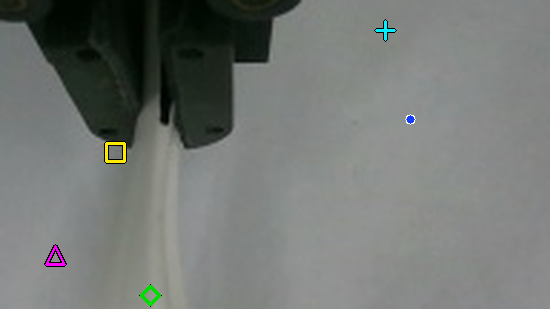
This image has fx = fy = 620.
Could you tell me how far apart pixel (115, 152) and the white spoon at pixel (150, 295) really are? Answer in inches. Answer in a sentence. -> The distance separating pixel (115, 152) and the white spoon at pixel (150, 295) is roughly 1.0 inches.
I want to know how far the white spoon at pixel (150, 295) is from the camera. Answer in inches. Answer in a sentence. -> The white spoon at pixel (150, 295) has a depth from the camera of 3.8 inches.
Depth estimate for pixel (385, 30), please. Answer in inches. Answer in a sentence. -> The z-distance from the camera to pixel (385, 30) is 4.9 inches.
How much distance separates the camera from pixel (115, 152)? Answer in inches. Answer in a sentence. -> Measured from the camera, pixel (115, 152) is 4.2 inches away.
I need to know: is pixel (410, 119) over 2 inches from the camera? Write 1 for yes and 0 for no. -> 1
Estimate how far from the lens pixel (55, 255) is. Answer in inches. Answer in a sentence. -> Pixel (55, 255) has a depth from the camera of 4.6 inches.
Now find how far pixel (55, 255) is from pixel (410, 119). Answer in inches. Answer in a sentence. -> The real-world distance between pixel (410, 119) and pixel (55, 255) is approximately 2.9 inches.
